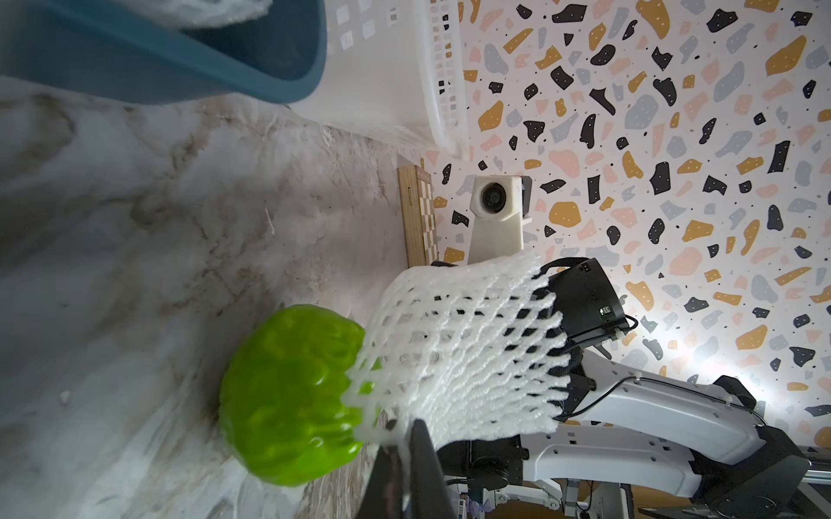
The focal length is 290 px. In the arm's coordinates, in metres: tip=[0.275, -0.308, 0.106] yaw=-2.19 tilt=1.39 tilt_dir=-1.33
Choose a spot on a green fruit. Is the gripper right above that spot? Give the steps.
Green fruit: at (287, 424)
Spot straight below the gripper: (272, 429)
Gap right in the image ≈ 0.002 m
Gap up in the image ≈ 0.002 m
Image right, in the arm's axes = (cos(yaw), sin(yaw)) = (cos(-2.19), sin(-2.19)) = (-0.580, -0.814)
Image up, in the arm's axes = (-sin(yaw), cos(yaw)) = (0.814, -0.580)
Move = gap right × image right + gap up × image up = 0.002 × (-0.580, -0.814) + 0.002 × (0.814, -0.580) = (0.000, -0.003) m
Target = tip + move = (0.275, -0.308) + (0.000, -0.003) = (0.275, -0.311) m
Distance to move = √(0.000² + (-0.003)²) = 0.003 m
Lined up (within 0.02 m)? 0.003 < 0.02, so yes
